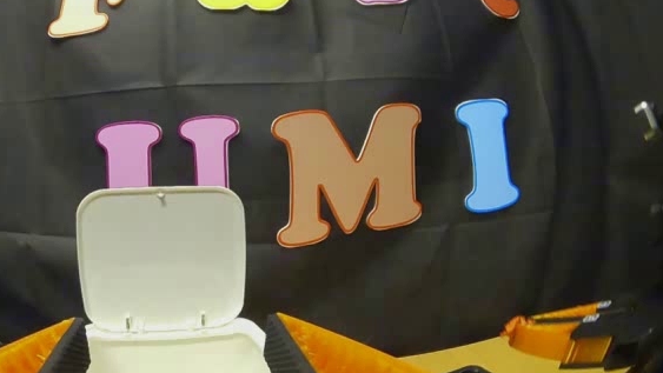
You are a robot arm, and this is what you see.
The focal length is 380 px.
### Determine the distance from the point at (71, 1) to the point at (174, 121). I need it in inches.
19.3 inches.

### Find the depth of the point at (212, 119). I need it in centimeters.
70.3 centimeters.

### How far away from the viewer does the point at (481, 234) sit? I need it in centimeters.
84.1 centimeters.

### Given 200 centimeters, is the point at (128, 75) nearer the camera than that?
Yes.

